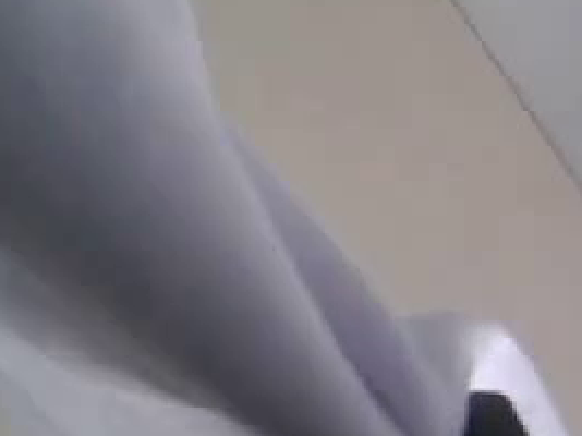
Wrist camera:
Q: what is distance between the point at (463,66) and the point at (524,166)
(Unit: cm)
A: It comes to 7.9 cm.
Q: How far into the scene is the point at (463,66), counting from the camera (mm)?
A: 692 mm from the camera.
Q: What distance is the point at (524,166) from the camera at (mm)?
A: About 669 mm from the camera.
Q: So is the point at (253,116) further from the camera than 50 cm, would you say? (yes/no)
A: yes
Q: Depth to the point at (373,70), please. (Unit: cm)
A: 67.0 cm.
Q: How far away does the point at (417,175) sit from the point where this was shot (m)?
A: Depth: 0.642 m.
